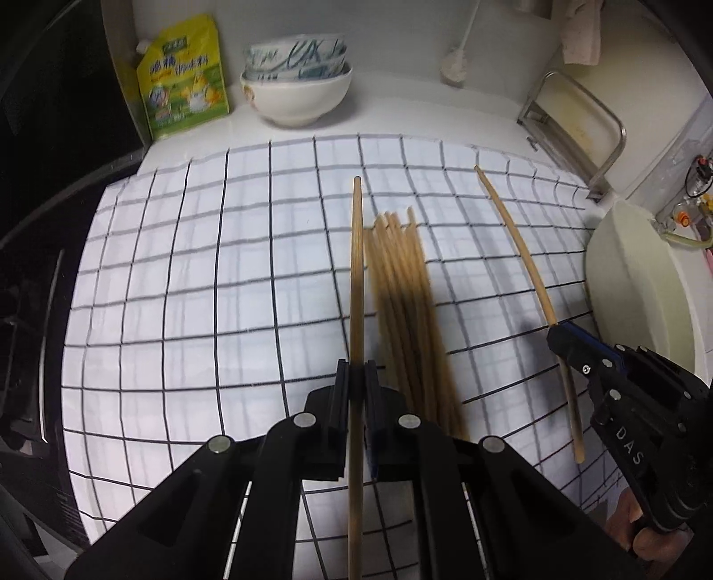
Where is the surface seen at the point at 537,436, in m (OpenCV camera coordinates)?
(0.155, 0.117, 0.173)

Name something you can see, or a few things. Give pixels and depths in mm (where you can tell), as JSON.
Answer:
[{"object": "yellow-green pouch", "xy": [183, 103], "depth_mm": 250}, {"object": "metal rack", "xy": [579, 121]}, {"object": "checked cloth", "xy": [201, 290], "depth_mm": 193}]

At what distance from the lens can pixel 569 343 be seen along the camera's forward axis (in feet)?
0.41

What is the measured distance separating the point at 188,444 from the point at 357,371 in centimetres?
13.8

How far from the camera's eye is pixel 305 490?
145 mm

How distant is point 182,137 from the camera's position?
278 mm

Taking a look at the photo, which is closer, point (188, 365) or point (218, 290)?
point (188, 365)

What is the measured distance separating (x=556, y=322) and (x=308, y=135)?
1.060 feet

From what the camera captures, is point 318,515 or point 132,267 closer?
point 318,515

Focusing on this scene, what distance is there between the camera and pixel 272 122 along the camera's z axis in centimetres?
29.7

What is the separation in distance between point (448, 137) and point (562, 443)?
0.40 metres

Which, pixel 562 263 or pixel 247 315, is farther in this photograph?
pixel 562 263

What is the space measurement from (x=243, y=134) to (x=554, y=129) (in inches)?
23.53

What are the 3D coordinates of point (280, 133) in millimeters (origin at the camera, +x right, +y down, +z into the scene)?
(-93, -208, 287)

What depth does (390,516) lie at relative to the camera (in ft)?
0.47

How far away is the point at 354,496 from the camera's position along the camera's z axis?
0.10m

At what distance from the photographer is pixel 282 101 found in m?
0.23

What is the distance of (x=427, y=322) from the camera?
7.97 inches
